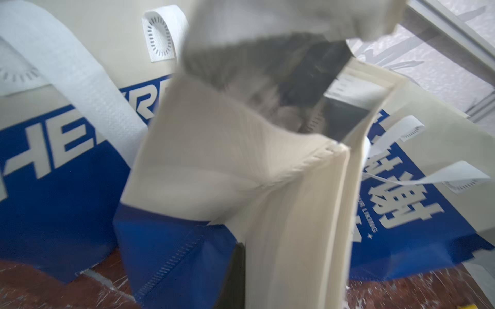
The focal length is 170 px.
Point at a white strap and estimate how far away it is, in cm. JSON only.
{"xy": [80, 78], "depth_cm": 8.8}
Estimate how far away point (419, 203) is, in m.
0.230
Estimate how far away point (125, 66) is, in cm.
11.9
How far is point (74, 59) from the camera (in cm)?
8.5
